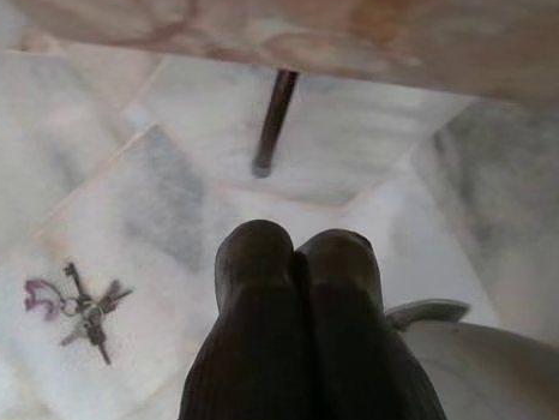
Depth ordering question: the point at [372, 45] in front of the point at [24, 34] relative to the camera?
Yes.

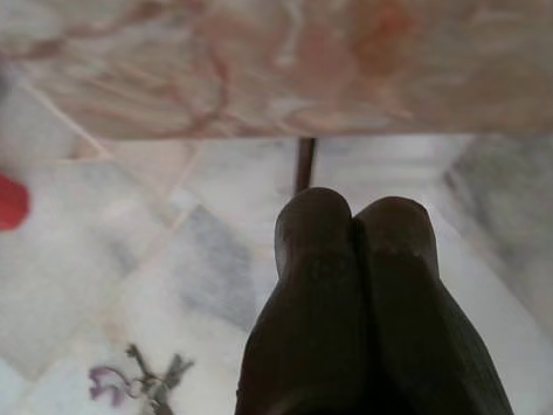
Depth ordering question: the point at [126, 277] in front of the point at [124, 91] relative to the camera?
No.

